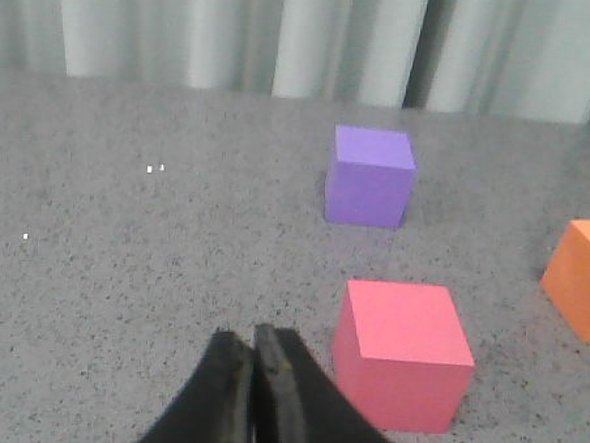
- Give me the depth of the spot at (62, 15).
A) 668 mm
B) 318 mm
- A
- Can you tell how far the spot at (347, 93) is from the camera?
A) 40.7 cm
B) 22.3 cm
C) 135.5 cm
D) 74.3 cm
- D
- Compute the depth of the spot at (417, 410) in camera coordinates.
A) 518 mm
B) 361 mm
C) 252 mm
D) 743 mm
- B
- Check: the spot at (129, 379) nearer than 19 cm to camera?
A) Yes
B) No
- B
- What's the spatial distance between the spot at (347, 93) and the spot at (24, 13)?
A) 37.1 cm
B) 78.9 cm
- A
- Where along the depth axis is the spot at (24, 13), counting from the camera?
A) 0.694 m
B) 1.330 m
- A
